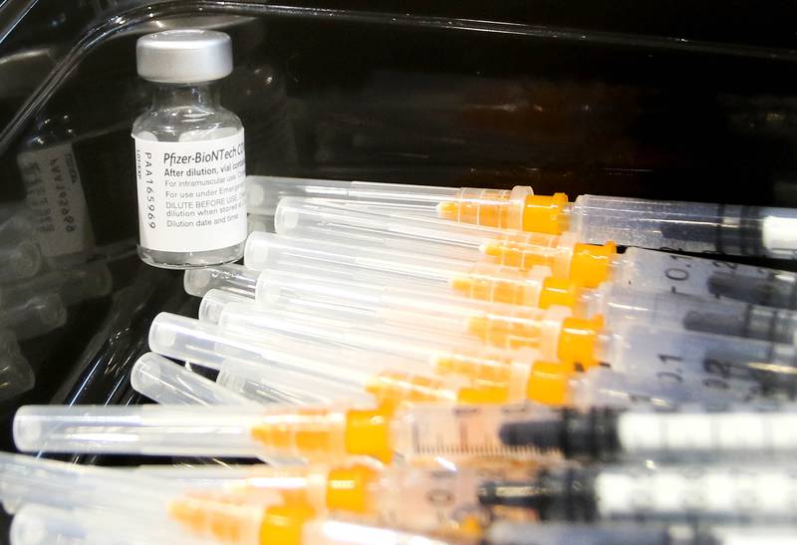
Operator: For a two-finger grasp, how wide is the vaccine vial?
Robot: Looks like 16 millimetres.
Operator: For a two-finger grasp, how wide is the white vial label at 191,193?
Robot: Looks like 17 millimetres.
Operator: What distance separates the vaccine vial from the camera?
Robot: 194 millimetres, roughly.
